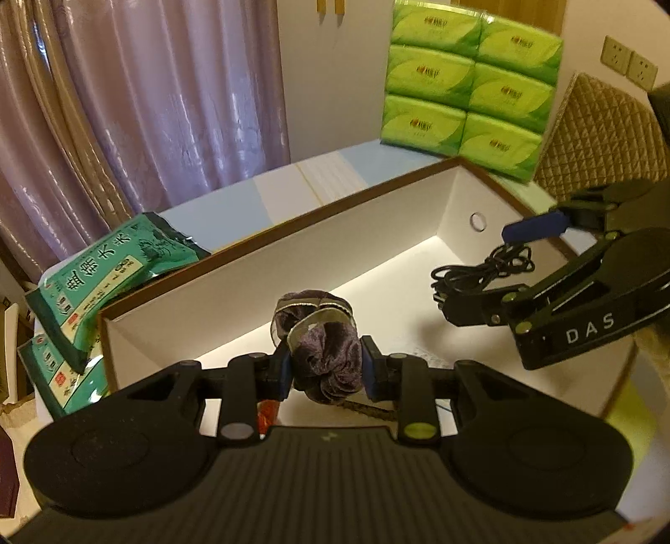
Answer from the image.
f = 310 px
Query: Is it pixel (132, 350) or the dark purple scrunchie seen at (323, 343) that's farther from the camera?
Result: pixel (132, 350)
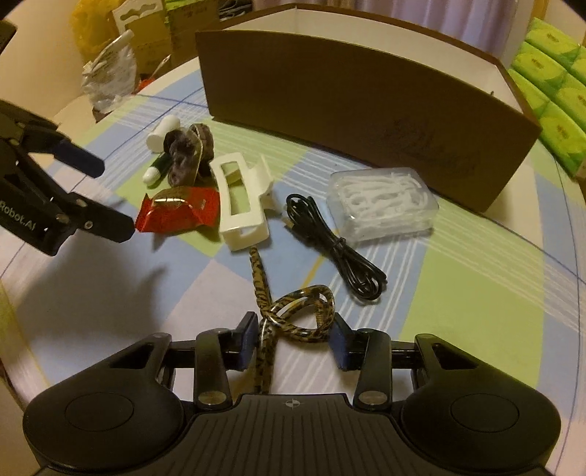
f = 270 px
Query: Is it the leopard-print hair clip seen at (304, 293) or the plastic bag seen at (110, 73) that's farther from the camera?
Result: plastic bag
